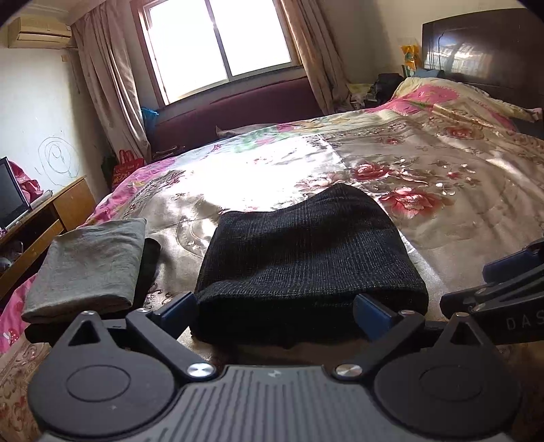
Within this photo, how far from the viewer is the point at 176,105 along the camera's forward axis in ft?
6.975

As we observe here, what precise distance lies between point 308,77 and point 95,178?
2.241 metres

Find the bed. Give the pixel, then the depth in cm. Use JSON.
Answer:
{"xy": [441, 176], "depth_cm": 40.6}

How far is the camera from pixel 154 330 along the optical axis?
0.255ft

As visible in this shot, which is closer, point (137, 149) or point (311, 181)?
point (311, 181)

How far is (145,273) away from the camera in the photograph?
13.38 inches

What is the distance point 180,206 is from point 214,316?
0.398m

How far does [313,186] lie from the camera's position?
488 millimetres

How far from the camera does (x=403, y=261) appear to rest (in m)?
0.195

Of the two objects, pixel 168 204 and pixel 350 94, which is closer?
pixel 168 204

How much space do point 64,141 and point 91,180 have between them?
0.504 m

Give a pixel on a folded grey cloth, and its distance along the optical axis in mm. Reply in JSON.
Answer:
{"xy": [88, 261], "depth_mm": 310}

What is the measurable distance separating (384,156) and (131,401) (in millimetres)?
639

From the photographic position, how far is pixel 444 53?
0.935 metres

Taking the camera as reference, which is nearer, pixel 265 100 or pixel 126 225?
pixel 126 225

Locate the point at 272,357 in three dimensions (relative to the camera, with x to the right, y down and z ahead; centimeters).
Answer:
(-0.1, 10.6, 20.4)

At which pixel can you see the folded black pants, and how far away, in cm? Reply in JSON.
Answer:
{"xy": [306, 251], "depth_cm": 25.7}

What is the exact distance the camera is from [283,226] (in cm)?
28.0

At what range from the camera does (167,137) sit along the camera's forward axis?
2124 mm

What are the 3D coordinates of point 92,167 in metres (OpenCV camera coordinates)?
(-1.802, -0.682, 1.991)
